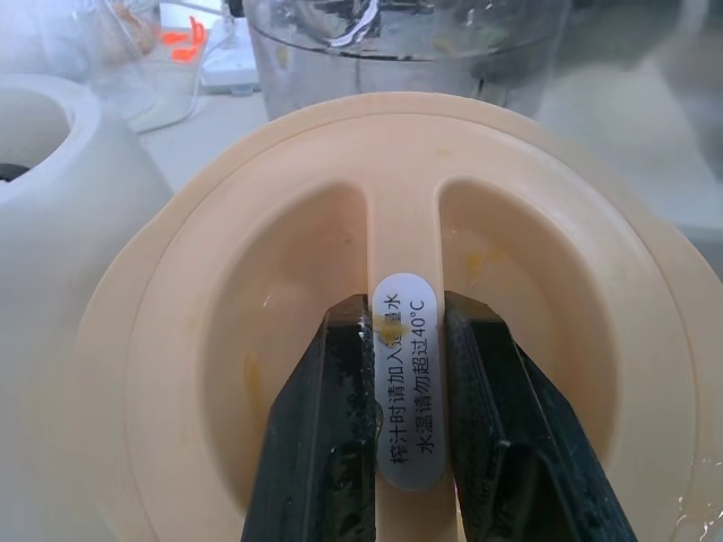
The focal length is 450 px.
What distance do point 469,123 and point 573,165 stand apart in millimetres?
28

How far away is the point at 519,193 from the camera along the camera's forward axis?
0.349 feet

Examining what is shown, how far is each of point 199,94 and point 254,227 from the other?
44.4 cm

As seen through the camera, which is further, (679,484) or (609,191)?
(609,191)

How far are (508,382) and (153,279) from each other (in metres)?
0.076

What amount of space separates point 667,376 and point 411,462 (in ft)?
0.183

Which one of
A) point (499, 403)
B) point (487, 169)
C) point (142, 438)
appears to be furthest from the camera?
point (487, 169)

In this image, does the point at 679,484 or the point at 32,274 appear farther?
the point at 32,274

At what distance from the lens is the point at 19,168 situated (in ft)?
0.491

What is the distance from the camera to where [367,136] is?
0.112m

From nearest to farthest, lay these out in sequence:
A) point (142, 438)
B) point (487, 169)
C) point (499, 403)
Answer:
point (499, 403) → point (142, 438) → point (487, 169)

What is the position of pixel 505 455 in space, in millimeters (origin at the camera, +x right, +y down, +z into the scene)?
(19, 25, 60)

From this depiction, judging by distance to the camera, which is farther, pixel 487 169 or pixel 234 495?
pixel 487 169

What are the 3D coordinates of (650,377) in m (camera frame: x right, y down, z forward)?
(0.058, 0.022, 0.088)

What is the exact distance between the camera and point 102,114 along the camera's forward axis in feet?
0.457

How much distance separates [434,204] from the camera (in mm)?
100

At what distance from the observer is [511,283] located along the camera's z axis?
0.114 metres

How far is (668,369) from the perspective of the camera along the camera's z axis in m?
0.089

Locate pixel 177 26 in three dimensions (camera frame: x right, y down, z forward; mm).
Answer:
(-245, -327, 589)

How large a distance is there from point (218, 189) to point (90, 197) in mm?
42

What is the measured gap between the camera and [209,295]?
9.5 cm

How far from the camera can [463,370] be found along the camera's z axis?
0.241ft

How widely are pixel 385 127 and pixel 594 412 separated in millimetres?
81
